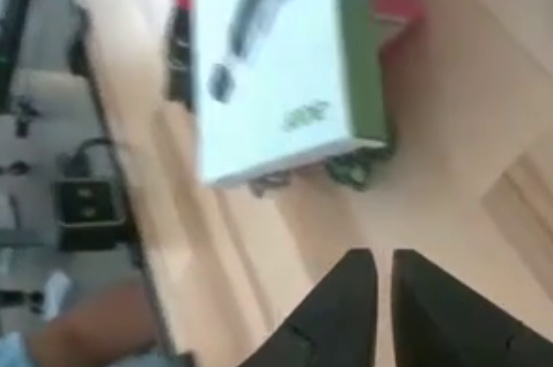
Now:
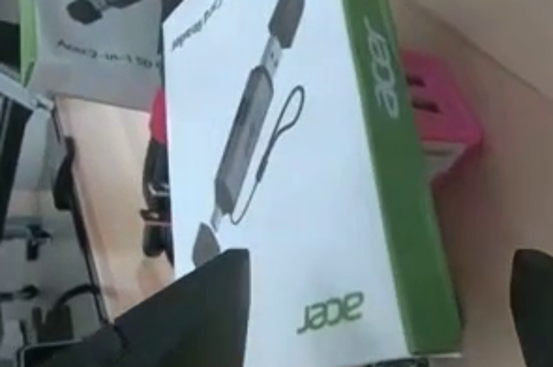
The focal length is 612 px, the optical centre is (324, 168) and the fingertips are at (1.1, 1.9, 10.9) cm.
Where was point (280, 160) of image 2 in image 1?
[277, 18]
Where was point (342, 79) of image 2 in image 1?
out of view
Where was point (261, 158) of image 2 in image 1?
[264, 17]
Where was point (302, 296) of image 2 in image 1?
[287, 106]
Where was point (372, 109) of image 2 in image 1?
out of view
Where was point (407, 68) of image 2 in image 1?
out of view
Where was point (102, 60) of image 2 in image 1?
out of view
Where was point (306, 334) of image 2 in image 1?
[288, 130]
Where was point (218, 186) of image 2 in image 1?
[231, 37]
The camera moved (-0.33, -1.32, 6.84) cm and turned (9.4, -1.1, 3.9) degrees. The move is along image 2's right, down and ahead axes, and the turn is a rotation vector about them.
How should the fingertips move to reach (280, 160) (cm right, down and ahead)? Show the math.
In image 1: (277, 18)
Lens distortion: small
Without the rotation = (277, 18) rotated by (-9.4, 1.1, -3.9) degrees = (283, 124)
Disparity in y = 124 − 160 = -36 px
Pixels from centre = 124 − 168 = -44 px
Depth = (focal length × move down − pixels from centre × move ahead) / disparity = (612 × (-1.32) − (-44) × 6.84) / (-36) = (-807.84 − (-300.96)) / (-36) = -506.88 / (-36) = 14.1 cm
Right of the camera = (x − centre x) × depth / focal length = (280 − 324) × 14.1 / 612 = -1.0 cm
Down from the camera = (y − centre y) × depth / focal length = (160 − 168) × 14.1 / 612 = -0.2 cm
From the fingertips = (right, down, depth) − fingertips = (-1.0, -0.2, 14.1) − (1.1, 1.9, 10.9) = (-2.1, -2.1, 3.2) cm
Between the fingers? no
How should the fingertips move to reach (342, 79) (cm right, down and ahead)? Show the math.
In image 1: out of view, so can't triangulate
Estimated depth ≈ 12.6 cm
Right of the camera = (x − centre x) × depth / focal length = (342 − 324) × 12.6 / 612 = 0.4 cm
Down from the camera = (y − centre y) × depth / focal length = (79 − 168) × 12.6 / 612 = -1.8 cm
From the fingertips = (right, down, depth) − fingertips = (0.4, -1.8, 12.6) − (1.1, 1.9, 10.9) = (-0.7, -3.7, 1.7) cm
Between the fingers? no
